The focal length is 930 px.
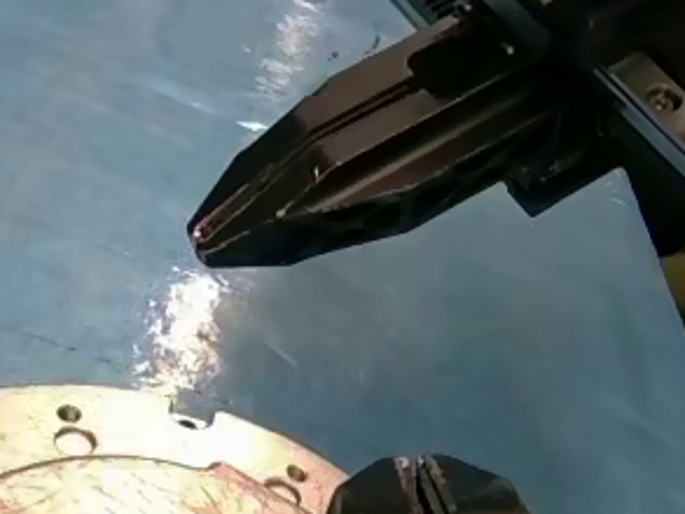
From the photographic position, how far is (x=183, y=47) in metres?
0.312

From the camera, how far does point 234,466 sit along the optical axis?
0.116 m

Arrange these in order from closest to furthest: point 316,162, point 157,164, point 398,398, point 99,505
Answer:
point 99,505 → point 316,162 → point 398,398 → point 157,164

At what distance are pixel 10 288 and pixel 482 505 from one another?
0.457ft

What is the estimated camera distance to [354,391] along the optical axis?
20.0cm

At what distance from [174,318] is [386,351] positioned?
51mm

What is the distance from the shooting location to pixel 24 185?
0.221 meters

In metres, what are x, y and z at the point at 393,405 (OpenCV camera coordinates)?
(0.011, 0.033, 0.202)

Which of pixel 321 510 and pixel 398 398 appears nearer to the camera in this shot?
pixel 321 510

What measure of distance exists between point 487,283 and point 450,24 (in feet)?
0.302

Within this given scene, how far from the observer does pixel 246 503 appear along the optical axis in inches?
4.38

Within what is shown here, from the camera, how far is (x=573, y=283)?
0.276 meters

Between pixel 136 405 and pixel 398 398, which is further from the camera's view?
pixel 398 398

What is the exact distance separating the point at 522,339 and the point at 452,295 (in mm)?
22

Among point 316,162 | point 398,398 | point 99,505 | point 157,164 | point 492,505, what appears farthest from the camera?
point 157,164

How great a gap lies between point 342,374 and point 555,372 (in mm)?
64

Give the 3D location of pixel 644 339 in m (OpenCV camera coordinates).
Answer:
(0.087, 0.025, 0.266)

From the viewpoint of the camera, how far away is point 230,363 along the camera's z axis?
19.5 centimetres

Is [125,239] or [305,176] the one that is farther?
[125,239]

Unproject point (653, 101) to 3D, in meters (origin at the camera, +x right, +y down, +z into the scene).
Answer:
(0.054, -0.027, 0.165)

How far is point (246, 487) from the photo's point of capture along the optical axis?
113 millimetres

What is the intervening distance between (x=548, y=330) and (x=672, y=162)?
97 mm

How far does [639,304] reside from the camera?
11.06 inches
